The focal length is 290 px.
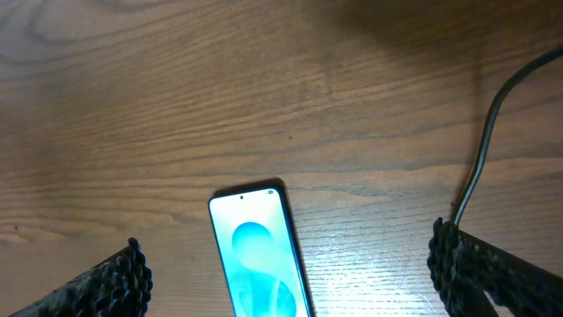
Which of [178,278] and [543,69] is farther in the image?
[178,278]

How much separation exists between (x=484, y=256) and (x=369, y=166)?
0.156m

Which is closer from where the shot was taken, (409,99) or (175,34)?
(409,99)

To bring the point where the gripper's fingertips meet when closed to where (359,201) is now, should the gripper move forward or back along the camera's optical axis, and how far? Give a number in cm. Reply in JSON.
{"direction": "forward", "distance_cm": 13.4}

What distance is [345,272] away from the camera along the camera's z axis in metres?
0.237

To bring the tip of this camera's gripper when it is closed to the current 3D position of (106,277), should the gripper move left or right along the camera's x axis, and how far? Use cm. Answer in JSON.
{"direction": "left", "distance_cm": 4.6}

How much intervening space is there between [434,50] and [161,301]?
1.140 ft

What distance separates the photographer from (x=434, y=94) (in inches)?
8.09

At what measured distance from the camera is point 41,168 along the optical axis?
35.1 cm

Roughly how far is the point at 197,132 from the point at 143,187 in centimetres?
8.9

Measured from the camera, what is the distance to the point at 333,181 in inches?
9.23

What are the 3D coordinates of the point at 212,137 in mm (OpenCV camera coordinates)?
(-62, -18, 268)

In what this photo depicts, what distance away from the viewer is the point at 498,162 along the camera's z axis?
19.6 centimetres

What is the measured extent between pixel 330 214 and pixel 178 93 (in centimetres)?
18.2

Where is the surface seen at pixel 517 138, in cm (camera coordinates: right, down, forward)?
(16.2, -1.2, 19.1)

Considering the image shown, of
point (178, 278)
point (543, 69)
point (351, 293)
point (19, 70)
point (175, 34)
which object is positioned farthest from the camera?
point (19, 70)

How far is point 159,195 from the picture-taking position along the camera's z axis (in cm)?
29.4

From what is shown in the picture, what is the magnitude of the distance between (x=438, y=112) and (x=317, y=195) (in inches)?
4.38

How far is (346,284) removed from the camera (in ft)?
0.781

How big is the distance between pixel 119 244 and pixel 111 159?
0.313 ft

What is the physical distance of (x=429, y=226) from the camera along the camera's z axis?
0.701 feet

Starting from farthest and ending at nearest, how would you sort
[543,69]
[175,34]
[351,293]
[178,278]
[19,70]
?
[19,70] > [178,278] > [175,34] > [351,293] > [543,69]

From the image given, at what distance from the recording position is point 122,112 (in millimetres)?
301

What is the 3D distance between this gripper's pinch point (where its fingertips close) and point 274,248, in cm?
15.9

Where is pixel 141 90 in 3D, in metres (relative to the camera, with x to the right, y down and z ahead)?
(-0.141, -0.068, 0.291)

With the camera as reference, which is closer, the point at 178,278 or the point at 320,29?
the point at 320,29

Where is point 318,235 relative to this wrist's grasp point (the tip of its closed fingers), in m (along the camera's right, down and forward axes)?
(0.034, 0.032, 0.147)
